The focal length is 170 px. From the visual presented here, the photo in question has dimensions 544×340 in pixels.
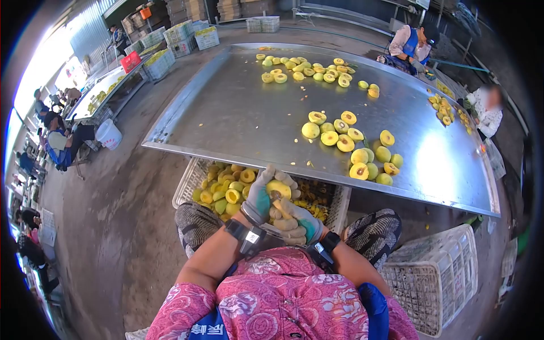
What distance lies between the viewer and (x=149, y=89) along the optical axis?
1741 millimetres

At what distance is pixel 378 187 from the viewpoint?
1.509 feet

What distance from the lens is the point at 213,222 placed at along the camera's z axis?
51.2cm

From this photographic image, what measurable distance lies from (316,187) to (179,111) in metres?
0.836

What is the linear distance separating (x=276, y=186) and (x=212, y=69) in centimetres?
95.4

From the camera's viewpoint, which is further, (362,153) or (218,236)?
(362,153)

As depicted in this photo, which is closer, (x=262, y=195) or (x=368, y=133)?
(x=262, y=195)

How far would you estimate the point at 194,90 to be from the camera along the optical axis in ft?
2.697

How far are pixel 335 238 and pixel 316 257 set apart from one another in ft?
0.237

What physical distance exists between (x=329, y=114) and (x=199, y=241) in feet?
2.200

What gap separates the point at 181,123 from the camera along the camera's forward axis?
0.718 m

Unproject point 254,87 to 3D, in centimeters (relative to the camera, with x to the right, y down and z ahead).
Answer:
(-8.1, -45.7, 80.9)

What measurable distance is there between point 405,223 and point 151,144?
4.574 feet

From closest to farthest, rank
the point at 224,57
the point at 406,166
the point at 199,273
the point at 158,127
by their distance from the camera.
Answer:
the point at 199,273 → the point at 406,166 → the point at 158,127 → the point at 224,57

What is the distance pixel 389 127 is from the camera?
630mm

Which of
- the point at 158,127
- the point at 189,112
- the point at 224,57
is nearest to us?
the point at 158,127

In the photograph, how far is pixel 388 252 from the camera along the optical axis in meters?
0.364

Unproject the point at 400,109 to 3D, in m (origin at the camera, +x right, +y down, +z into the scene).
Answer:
(0.703, -0.358, 0.695)

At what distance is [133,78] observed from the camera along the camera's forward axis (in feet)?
5.606

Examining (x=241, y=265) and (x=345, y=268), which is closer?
(x=345, y=268)

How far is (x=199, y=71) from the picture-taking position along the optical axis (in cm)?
89.9

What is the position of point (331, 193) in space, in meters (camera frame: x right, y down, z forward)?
(0.334, 0.098, 0.910)

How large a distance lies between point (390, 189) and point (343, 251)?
268 mm
